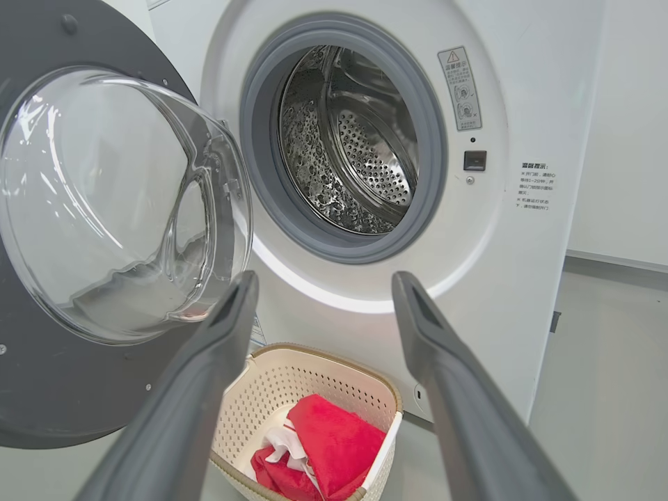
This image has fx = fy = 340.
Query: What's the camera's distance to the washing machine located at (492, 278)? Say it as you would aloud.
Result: thirty-six centimetres
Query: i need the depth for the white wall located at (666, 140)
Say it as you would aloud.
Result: sixty-four centimetres
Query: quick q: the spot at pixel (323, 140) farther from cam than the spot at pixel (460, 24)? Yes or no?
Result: yes
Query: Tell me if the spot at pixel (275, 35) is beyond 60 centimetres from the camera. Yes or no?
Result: no
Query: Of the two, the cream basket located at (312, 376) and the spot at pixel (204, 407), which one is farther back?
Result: the cream basket located at (312, 376)
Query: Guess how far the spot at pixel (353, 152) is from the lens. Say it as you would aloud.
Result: forty-two centimetres
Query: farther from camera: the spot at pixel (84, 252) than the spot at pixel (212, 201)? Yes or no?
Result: no
